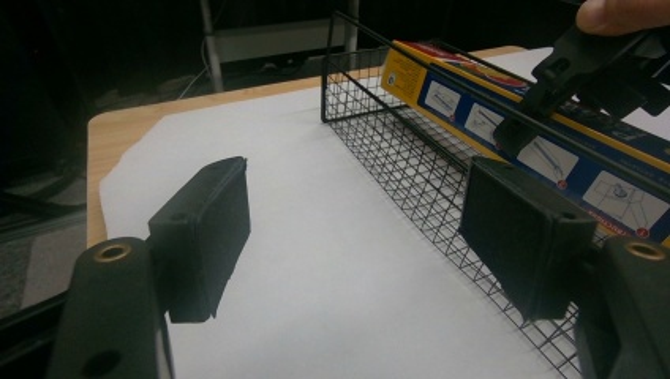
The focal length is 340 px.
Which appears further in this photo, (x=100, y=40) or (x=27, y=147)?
(x=100, y=40)

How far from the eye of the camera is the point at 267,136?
374 mm

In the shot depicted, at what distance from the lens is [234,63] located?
2020 mm

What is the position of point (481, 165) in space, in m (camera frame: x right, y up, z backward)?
(0.043, 0.007, -0.101)

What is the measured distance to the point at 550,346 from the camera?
0.203m

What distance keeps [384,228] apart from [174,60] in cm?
195.8

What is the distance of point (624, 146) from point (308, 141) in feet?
0.864

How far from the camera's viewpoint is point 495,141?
0.878ft

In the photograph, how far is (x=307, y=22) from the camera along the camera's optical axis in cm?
170.2

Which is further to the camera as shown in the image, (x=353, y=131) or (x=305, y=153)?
(x=353, y=131)

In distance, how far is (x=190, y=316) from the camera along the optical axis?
76mm

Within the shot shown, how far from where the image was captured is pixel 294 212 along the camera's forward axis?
28.4 centimetres

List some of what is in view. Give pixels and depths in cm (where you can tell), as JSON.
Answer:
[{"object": "box", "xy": [473, 111], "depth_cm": 28.3}, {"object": "basket", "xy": [411, 166]}]

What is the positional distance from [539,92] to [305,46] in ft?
5.619

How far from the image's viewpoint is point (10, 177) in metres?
1.287

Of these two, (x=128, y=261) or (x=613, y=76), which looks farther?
(x=613, y=76)

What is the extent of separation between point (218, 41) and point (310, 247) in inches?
64.24

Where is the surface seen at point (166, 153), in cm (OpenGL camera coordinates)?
(-16.7, 3.6, -34.0)
